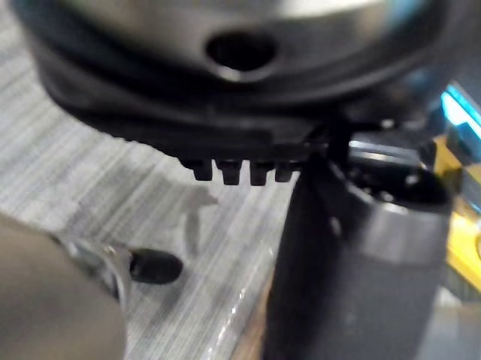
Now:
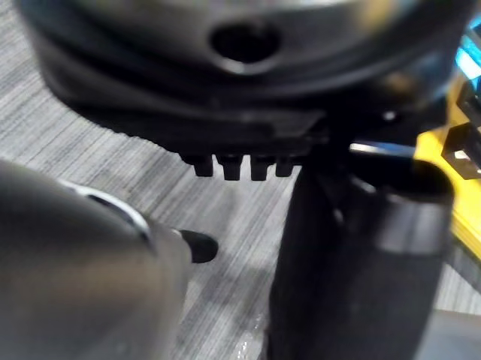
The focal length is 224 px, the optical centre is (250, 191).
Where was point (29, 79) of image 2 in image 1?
out of view
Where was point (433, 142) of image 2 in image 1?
hidden
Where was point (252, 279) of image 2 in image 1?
[216, 286]
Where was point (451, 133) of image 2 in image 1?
hidden
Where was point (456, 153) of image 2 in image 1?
hidden
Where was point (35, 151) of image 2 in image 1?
out of view
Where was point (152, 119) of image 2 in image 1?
on the gripper
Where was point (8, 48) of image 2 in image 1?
out of view
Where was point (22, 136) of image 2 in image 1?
out of view
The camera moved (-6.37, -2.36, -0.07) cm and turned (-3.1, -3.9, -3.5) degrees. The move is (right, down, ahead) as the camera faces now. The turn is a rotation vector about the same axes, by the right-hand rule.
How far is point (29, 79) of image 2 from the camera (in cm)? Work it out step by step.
Match in image 1: out of view, so can't triangulate
Depth by eye ≈ 49.9 cm
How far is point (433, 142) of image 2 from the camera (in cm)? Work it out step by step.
Match in image 1: hidden, so can't triangulate
Depth by eye ≈ 59.4 cm
